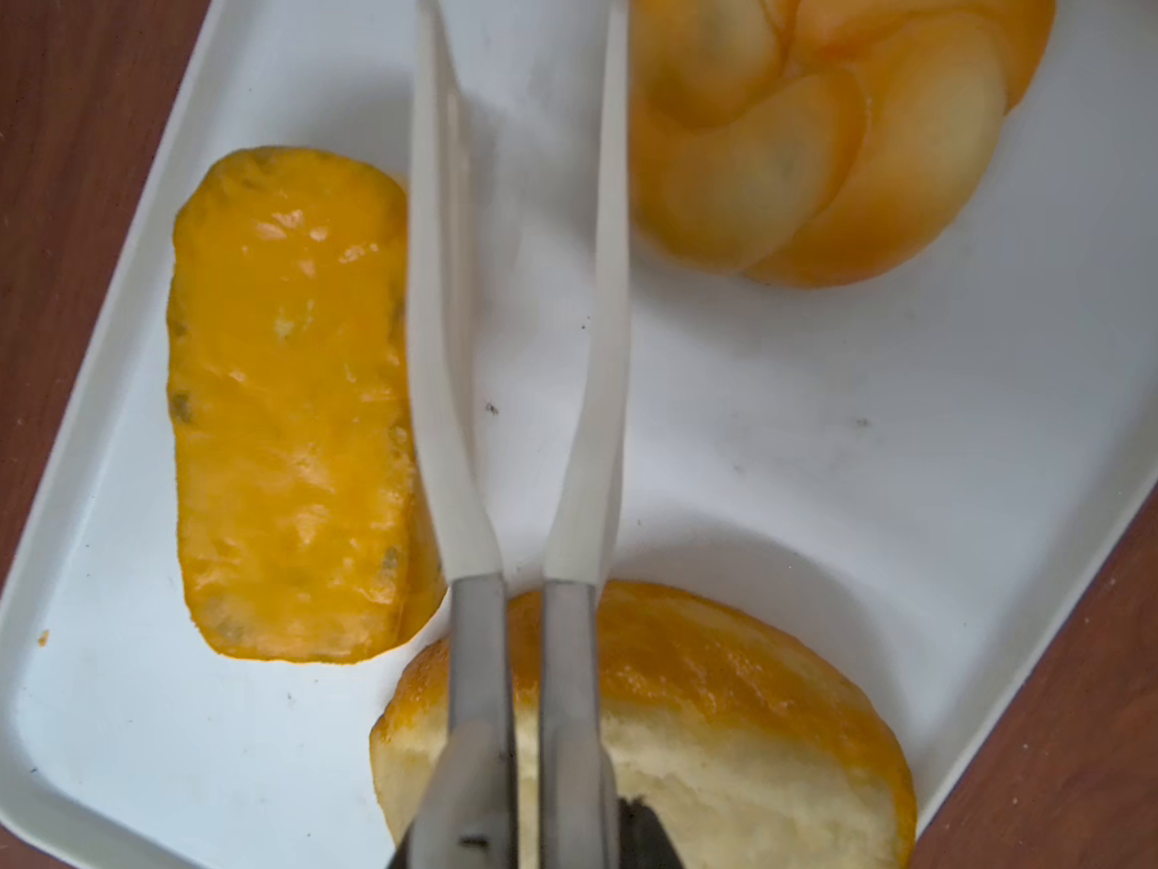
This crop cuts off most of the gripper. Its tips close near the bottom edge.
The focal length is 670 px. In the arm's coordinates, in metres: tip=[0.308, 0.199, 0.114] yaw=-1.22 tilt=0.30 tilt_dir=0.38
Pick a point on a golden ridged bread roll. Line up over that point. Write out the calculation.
Golden ridged bread roll: pixel (839, 17)
Going straight down, the gripper lands at: (543, 850)
Error right in the picture ≈ 0.058 m
Error up in the picture ≈ 0.128 m
Picture right, in the arm's axes = (cos(yaw), sin(yaw)) = (cos(-1.22), sin(-1.22)) = (0.344, -0.939)
Picture up, in the arm's axes = (-sin(yaw), cos(yaw)) = (0.939, 0.344)
Move = error right · picture right + error up · picture up = 0.058 · (0.344, -0.939) + 0.128 · (0.939, 0.344) = (0.140, -0.010) m
New position = tip + move = (0.308, 0.199) + (0.140, -0.010) = (0.448, 0.189) m
Length of the move = √(0.140² + (-0.010)²) = 0.140 m
Lined up before the move (within 0.02 m)? 0.140 ≥ 0.02, so no
